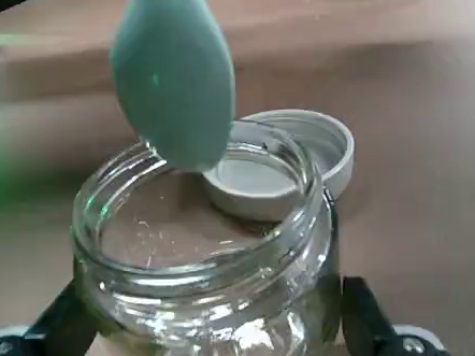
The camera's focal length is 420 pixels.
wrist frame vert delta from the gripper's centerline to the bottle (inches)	up: 1
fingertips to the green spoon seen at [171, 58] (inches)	3
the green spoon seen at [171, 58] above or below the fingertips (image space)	above
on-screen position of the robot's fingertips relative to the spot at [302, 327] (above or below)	above
